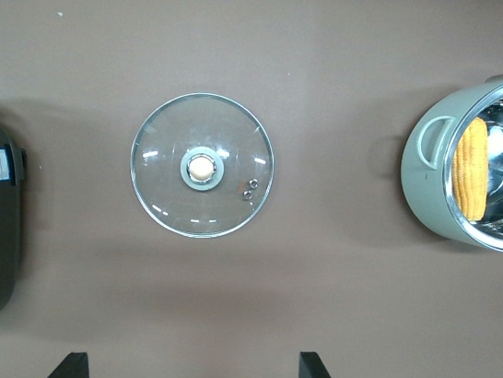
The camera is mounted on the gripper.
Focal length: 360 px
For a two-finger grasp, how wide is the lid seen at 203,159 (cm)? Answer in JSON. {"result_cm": 23.8}
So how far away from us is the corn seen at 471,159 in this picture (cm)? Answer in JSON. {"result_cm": 48.3}
